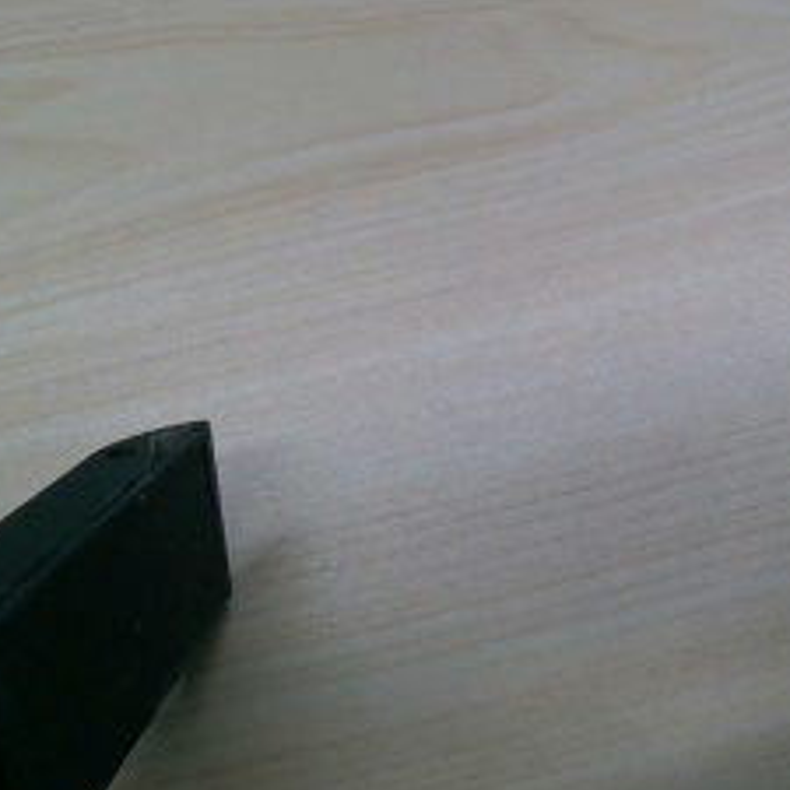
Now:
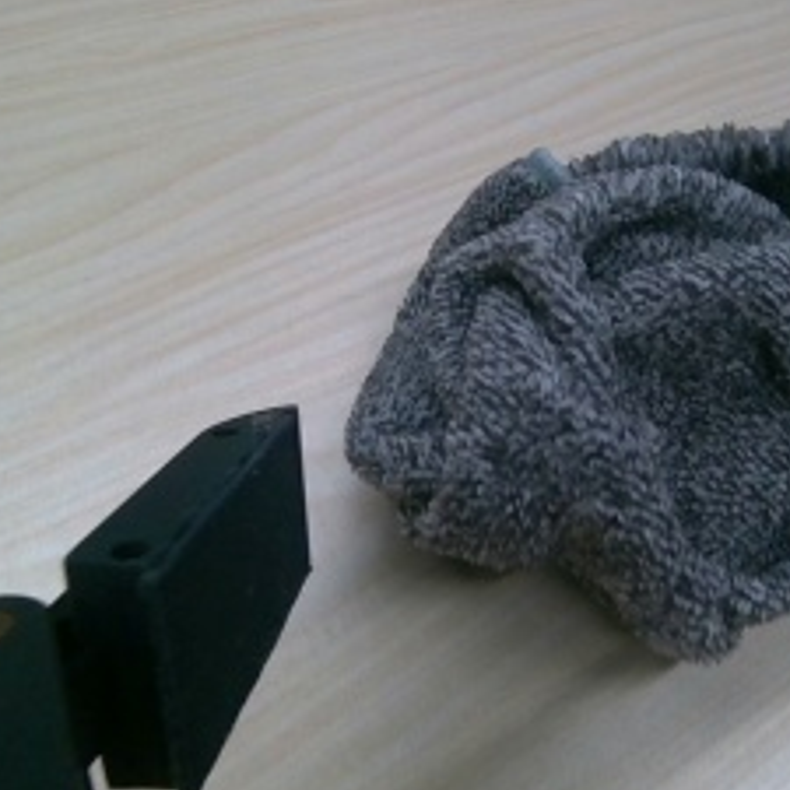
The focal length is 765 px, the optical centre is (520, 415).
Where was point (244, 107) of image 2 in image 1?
out of view
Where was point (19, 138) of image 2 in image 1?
out of view
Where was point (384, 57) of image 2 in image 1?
out of view
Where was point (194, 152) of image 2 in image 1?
out of view
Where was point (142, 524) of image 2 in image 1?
on the gripper
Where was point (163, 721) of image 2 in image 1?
on the gripper
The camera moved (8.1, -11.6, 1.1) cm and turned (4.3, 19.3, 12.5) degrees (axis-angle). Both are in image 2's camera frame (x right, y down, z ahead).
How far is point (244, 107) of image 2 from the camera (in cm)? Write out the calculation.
Match in image 1: out of view, so can't triangulate
Depth: about 24.4 cm
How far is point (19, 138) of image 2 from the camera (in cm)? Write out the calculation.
Match in image 1: out of view, so can't triangulate
Depth: about 22.1 cm
